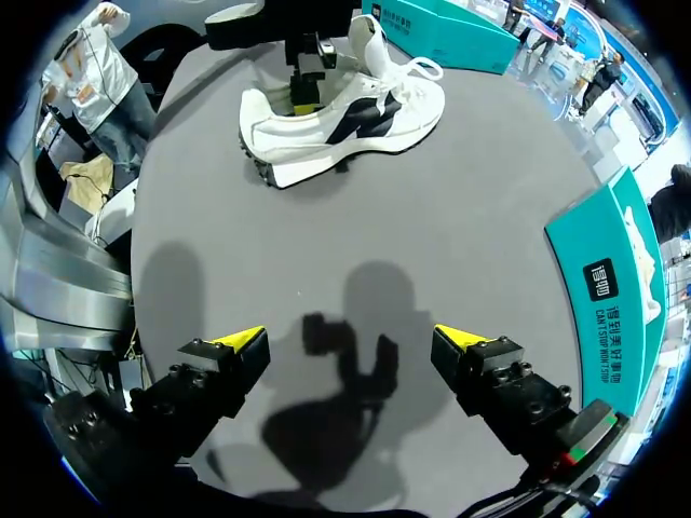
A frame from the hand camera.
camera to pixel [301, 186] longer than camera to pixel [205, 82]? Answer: no
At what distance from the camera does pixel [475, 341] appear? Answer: 3.3in
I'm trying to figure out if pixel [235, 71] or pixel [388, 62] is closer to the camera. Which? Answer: pixel [388, 62]
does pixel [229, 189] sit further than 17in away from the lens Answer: no
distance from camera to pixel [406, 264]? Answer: 9.4in
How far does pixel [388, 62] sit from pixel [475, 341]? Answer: 9.6in
